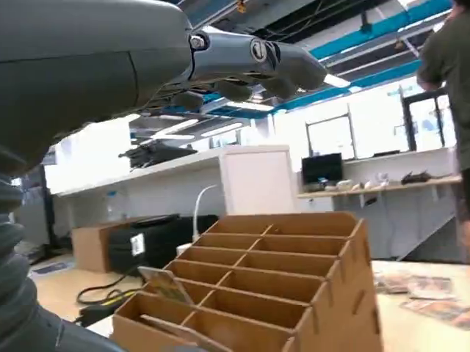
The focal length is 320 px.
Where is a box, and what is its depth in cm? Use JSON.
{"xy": [279, 279], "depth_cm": 25.7}
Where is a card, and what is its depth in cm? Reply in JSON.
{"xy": [164, 281], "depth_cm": 28.8}
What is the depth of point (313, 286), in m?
0.23
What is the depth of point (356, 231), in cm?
25.8
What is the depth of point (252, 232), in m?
0.35
